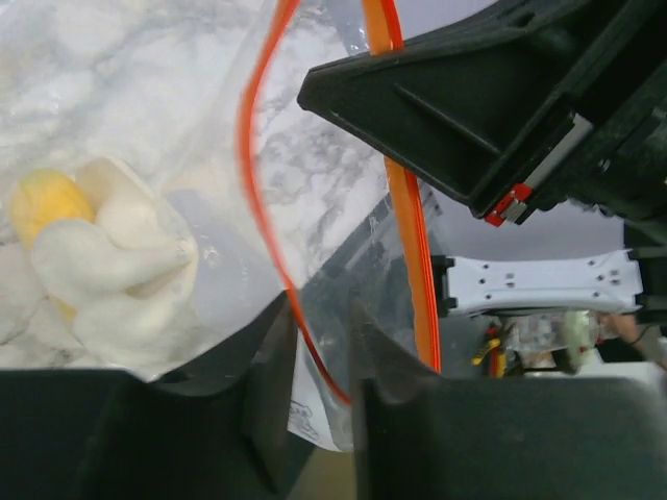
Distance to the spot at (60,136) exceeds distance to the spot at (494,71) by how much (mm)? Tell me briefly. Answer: By about 186 millimeters.
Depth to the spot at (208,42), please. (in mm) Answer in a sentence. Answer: The depth is 459 millimeters.
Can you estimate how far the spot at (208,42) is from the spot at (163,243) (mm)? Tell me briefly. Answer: About 314 millimeters.
